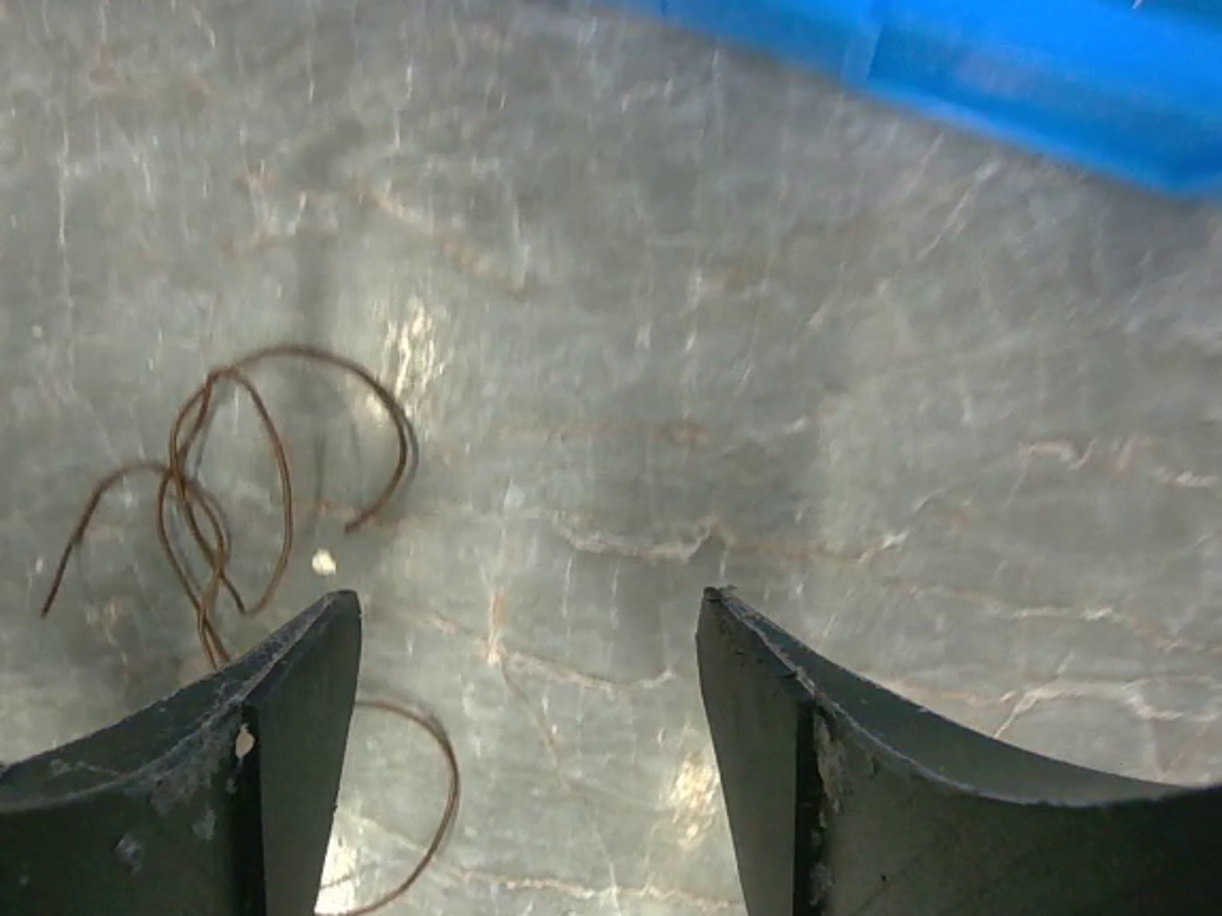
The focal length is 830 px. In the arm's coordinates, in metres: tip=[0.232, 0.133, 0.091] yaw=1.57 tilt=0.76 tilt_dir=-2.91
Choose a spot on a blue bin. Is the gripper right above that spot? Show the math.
Blue bin: pixel (1106, 86)
Going straight down, the gripper lands at: (591, 536)
Offset right in the picture ~ 0.097 m
Offset up in the picture ~ 0.090 m
Picture right, in the arm's axes = (cos(yaw), sin(yaw)) = (cos(1.57), sin(1.57)) = (0.001, 1.000)
Picture up, in the arm's axes = (-sin(yaw), cos(yaw)) = (-1.000, 0.001)
Move = offset right * picture right + offset up * picture up = 0.097 * (0.001, 1.000) + 0.090 * (-1.000, 0.001) = (-0.090, 0.097) m
Goal = tip + move = (0.232, 0.133) + (-0.090, 0.097) = (0.142, 0.230) m
Length of the move = sqrt((-0.090)**2 + 0.097**2) = 0.132 m
Lined up (within 0.02 m)? 0.132 >= 0.02, so no
